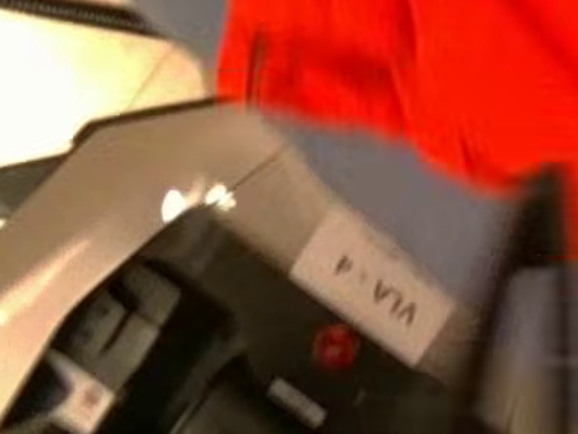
What's the additional depth of pixel (349, 138) compared with pixel (432, 53)?
[a] 110 mm [b] 446 mm [c] 55 mm [d] 222 mm
[c] 55 mm
Report the depth value at pixel (174, 335).
[a] 758 mm [b] 465 mm
[a] 758 mm
the depth at pixel (215, 339)?
[a] 769 mm [b] 2229 mm [c] 1309 mm
[a] 769 mm
What is the depth value of pixel (132, 247)?
[a] 324 mm [b] 475 mm [c] 694 mm
[c] 694 mm
How far does pixel (110, 310) lie from the point of view of this shot?
[a] 751 mm [b] 1870 mm [c] 1185 mm
[a] 751 mm
What's the camera's distance to pixel (72, 9)?
[a] 376 mm [b] 925 mm [c] 589 mm
[b] 925 mm
For the log: distance between pixel (72, 9) and pixel (110, 310)?
[a] 547 mm [b] 104 mm [c] 314 mm [d] 180 mm
[c] 314 mm
